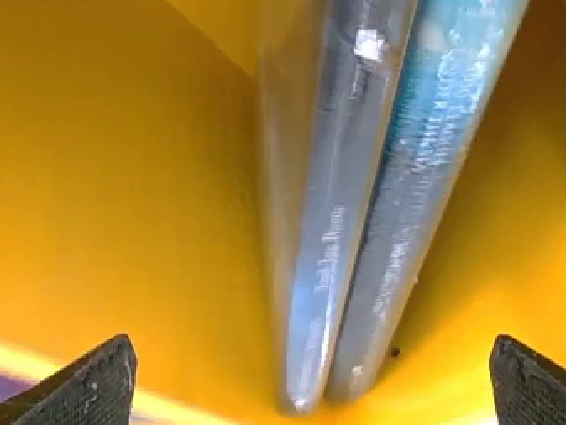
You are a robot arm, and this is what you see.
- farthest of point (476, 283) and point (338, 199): Point (476, 283)
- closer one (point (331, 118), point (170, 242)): Point (331, 118)
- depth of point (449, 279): 29.9 cm
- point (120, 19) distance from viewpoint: 30.8 cm
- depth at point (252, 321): 27.8 cm
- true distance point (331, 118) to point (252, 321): 14.6 cm
